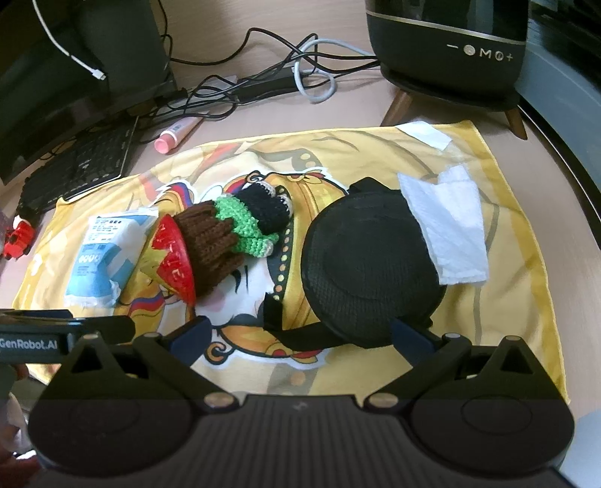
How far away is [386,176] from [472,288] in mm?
138

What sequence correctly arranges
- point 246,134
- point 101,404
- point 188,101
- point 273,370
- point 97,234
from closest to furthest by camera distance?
point 101,404 < point 273,370 < point 97,234 < point 246,134 < point 188,101

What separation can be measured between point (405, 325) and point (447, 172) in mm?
168

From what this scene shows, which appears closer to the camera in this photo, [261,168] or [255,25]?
[261,168]

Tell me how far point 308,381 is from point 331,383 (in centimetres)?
1.6

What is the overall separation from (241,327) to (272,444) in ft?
0.56

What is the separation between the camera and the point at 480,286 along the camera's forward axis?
0.19 m

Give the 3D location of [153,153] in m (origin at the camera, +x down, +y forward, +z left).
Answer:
(-0.168, 0.390, 0.245)

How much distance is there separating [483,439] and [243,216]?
20.5cm

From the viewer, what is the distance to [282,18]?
0.35 metres

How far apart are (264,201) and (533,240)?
25.2 centimetres

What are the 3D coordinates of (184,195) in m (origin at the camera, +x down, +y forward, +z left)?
(-0.072, 0.306, 0.141)

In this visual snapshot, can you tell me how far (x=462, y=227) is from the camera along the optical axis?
186 mm

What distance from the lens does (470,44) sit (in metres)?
0.17

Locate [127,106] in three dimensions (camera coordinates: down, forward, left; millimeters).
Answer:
(-238, 335, 281)

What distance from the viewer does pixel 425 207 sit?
18.2 cm

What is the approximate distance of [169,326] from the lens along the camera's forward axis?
216 millimetres

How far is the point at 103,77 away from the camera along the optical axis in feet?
0.94

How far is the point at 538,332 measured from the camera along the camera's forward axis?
15.7 centimetres

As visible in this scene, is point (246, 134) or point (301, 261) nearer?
point (301, 261)

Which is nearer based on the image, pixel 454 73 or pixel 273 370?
pixel 273 370

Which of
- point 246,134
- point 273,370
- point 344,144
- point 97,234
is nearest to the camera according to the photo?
point 273,370

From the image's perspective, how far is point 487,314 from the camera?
0.18 m
